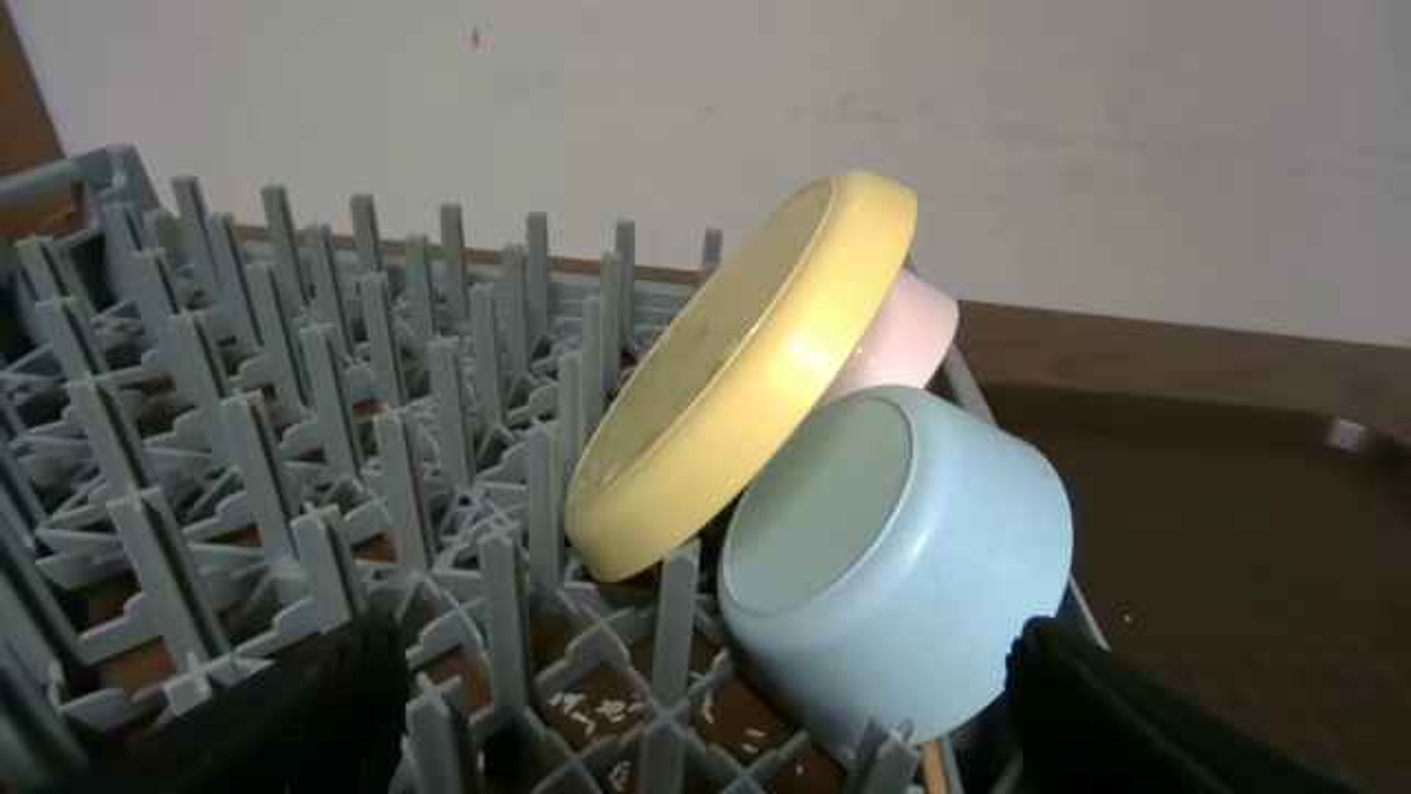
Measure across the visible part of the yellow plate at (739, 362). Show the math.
Actual span ≈ 15.5 cm
Edge pixels: (585, 559), (890, 182)
Span in the image = √((890 - 585)² + (559 - 182)²) = 485 px
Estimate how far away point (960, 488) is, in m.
0.20
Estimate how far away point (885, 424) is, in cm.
22.4
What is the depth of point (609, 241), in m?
0.60
